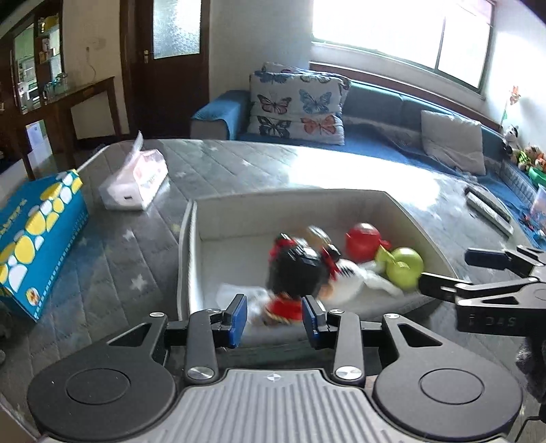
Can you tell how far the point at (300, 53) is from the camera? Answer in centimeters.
I'd estimate 150.8 centimeters.
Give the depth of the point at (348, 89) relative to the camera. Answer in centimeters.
It's roughly 143.4 centimeters from the lens.
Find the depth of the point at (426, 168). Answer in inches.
55.0 inches.
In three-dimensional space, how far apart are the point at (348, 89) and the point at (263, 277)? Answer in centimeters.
Around 162.2 centimeters.
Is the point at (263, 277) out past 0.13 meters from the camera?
Yes.
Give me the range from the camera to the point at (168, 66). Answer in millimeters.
Maybe 1728 millimeters.
